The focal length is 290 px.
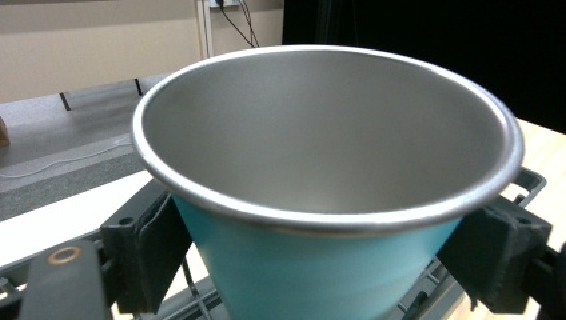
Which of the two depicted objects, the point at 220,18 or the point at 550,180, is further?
the point at 220,18

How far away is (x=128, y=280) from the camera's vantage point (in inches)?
2.69

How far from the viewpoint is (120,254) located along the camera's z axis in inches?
2.59

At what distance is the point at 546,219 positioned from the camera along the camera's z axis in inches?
10.47

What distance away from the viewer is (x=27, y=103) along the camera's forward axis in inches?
71.85

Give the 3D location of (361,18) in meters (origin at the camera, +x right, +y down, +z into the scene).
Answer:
(0.322, -0.588, 1.190)

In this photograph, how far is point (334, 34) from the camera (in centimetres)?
130.0

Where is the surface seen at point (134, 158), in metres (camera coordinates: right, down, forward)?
(-0.742, -0.012, 1.437)

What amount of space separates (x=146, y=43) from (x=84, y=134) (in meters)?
0.682

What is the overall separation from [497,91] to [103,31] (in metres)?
1.452

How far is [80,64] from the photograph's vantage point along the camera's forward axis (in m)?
1.191

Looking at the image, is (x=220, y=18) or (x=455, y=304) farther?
(x=220, y=18)

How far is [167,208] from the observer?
0.077m

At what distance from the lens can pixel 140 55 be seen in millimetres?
1302

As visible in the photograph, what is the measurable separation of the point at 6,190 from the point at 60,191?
21.7cm

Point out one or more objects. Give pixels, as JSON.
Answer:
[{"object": "cup", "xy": [321, 154]}]

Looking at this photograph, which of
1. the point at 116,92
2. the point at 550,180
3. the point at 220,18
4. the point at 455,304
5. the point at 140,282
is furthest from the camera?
the point at 116,92

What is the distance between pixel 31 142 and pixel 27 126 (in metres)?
0.202
